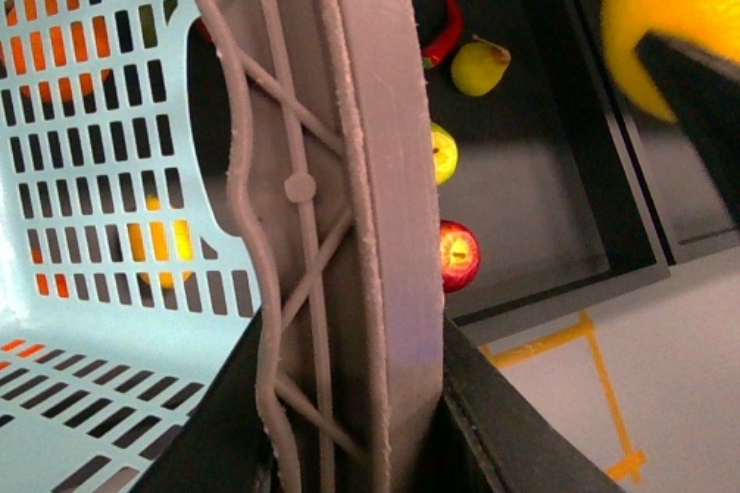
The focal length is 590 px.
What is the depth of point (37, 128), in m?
0.314
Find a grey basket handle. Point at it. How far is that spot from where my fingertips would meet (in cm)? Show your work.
Where the fingertips would meet: pixel (339, 291), depth: about 10.2 cm
Grey basket handle: pixel (334, 178), depth: about 6.9 cm
Ahead = object depth - fingertip depth = 6.9 - 10.2 = -3.3 cm
Right of the fingertips: about -0.3 cm
Down from the fingertips: about -2.0 cm
Distance = sqrt(ahead^2 + right^2 + down^2) = sqrt((-3.3)^2 + (-0.3)^2 + (-2.0)^2) = 3.9 cm
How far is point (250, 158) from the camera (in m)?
0.072
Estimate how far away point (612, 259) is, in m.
0.862
